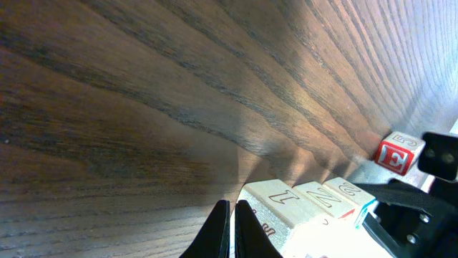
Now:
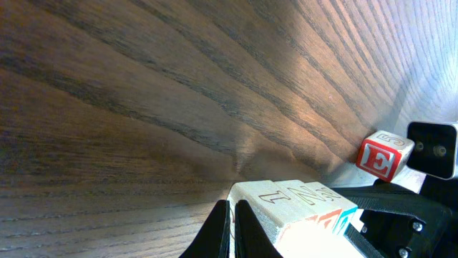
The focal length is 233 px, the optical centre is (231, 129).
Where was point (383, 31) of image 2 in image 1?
[396, 48]
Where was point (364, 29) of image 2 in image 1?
[380, 47]
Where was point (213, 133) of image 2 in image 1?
[256, 140]
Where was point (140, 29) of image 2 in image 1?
[217, 59]
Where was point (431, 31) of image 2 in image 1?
[438, 45]
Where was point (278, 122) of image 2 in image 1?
[305, 130]
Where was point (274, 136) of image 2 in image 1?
[301, 142]
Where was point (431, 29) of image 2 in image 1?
[438, 43]
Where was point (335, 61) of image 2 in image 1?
[354, 77]
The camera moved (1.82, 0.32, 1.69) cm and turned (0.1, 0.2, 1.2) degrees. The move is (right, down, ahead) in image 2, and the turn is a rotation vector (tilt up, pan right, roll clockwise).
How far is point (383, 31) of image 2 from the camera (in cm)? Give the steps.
Match in image 1: (396, 48)
Lens distortion: small
With the camera's turn undone = (396, 48) rotated by (-0.1, -0.2, -1.2) degrees = (393, 45)
Shift in y = 45 - 31 = 14 px
Pixels from centre = 45 - 129 = -84 px
Depth = (focal length · move down - pixels from centre · move ahead) / shift = (233 · 0.32 - (-84) · 1.69) / 14 = (74.56 - (-141.96)) / 14 = 216.52 / 14 = 15.5 cm
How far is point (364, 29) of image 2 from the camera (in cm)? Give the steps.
Match in image 1: (380, 47)
Lens distortion: small
With the camera's turn undone = (380, 47) rotated by (-0.1, -0.2, -1.2) degrees = (377, 45)
Shift in y = 45 - 29 = 16 px
Pixels from centre = 45 - 129 = -84 px
Depth = (focal length · move down - pixels from centre · move ahead) / shift = (233 · 0.32 - (-84) · 1.69) / 16 = (74.56 - (-141.96)) / 16 = 216.52 / 16 = 13.5 cm
